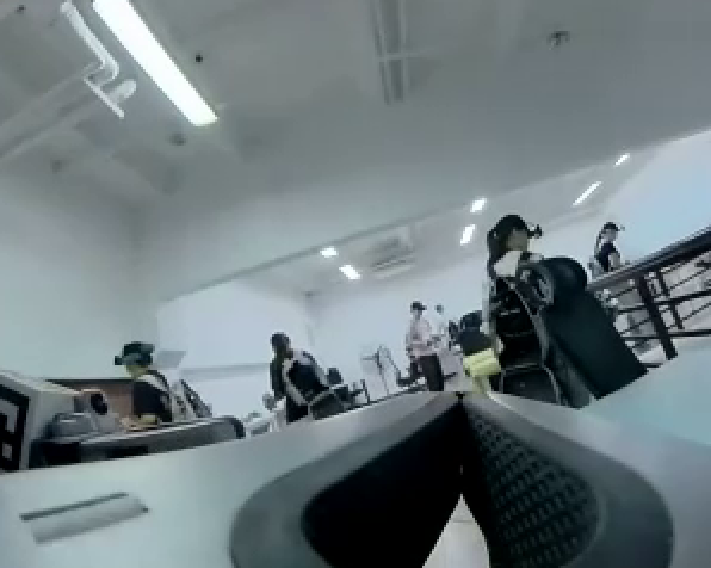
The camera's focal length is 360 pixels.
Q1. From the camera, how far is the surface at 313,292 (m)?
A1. 5.804

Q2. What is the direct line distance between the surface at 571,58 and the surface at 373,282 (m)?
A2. 4.148

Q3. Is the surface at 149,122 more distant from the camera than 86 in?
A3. yes

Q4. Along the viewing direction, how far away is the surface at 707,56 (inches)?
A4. 99.4

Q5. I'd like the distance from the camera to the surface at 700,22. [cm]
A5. 227.7

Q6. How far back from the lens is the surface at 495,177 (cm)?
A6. 310.9

